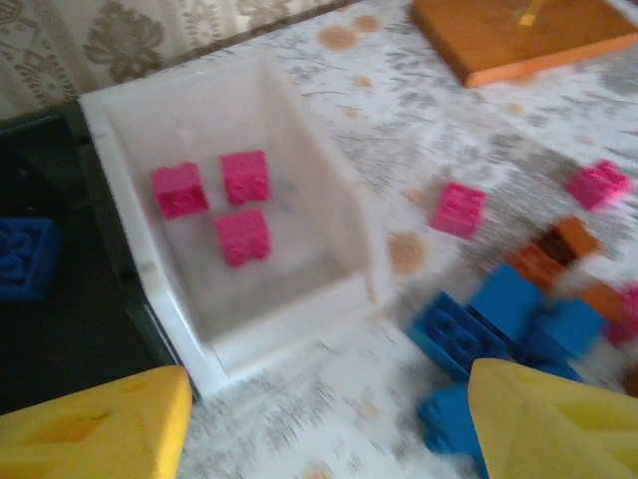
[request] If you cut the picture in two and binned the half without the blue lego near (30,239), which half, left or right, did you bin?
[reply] right
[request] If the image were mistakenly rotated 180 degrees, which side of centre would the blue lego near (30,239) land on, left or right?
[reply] right
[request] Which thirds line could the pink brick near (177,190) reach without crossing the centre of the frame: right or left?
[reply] left
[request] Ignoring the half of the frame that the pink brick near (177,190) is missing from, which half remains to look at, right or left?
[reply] left
